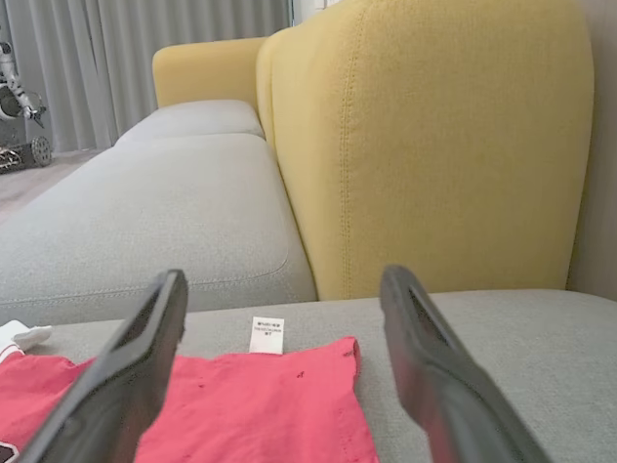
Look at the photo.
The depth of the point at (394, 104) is fifty-one centimetres.
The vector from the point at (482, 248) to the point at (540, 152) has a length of twelve centimetres.
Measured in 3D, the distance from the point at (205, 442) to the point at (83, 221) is fifty-eight centimetres.
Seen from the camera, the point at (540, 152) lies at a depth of fifty-four centimetres.
